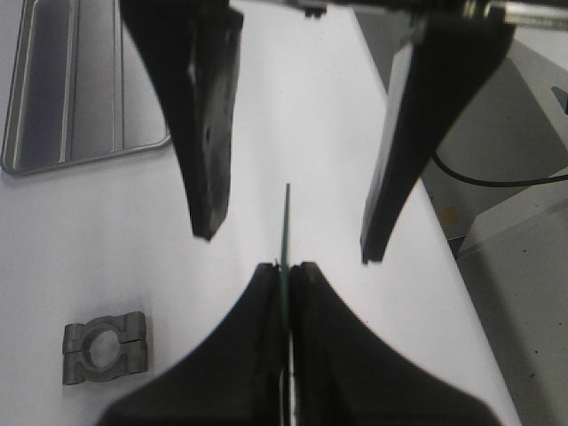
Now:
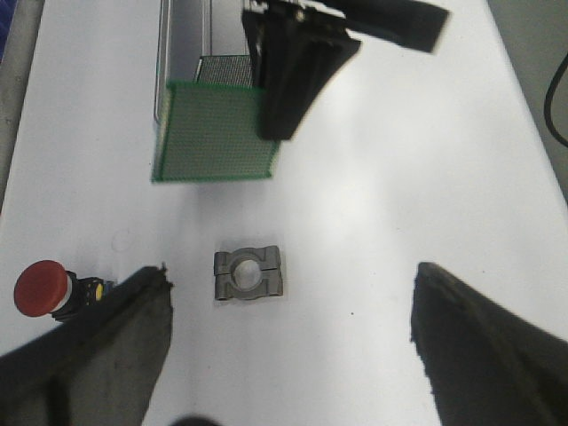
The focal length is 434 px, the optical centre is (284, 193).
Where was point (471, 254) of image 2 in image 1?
[358, 302]
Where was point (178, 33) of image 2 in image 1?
[36, 67]
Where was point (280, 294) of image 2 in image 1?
[144, 370]
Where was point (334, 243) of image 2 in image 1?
[209, 301]
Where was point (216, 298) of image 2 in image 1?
[65, 383]
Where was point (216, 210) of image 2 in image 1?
[71, 272]
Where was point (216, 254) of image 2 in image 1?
[67, 327]
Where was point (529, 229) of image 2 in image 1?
[414, 270]
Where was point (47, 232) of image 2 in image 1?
out of view
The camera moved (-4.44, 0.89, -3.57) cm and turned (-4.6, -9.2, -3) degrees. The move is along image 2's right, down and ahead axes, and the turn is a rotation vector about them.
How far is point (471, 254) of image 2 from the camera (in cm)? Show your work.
Match in image 1: (358, 302)
Lens distortion: small
Corrected for the turn = (358, 302) rotated by (4.6, 9.2, 3) degrees = (425, 275)
Shift in x = 425 - 471 = -46 px
Pixels from centre = 425 - 284 = 141 px
Depth = (focal length · move right - pixels from centre · move ahead) / shift = (434 · (-4.44) - 141 · (-3.57)) / (-46) = (-1926.96 - (-503.37)) / (-46) = -1423.59 / (-46) = 30.9 cm
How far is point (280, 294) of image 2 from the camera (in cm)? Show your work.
Match in image 1: (144, 370)
Lens distortion: small
Corrected for the turn = (144, 370) rotated by (4.6, 9.2, 3) degrees = (213, 319)
Shift in x = 213 - 280 = -67 px
Pixels from centre = 213 - 284 = -71 px
Depth = (focal length · move right - pixels from centre · move ahead) / shift = (434 · (-4.44) - (-71) · (-3.57)) / (-67) = (-1926.96 - 253.47) / (-67) = -2180.43 / (-67) = 32.5 cm
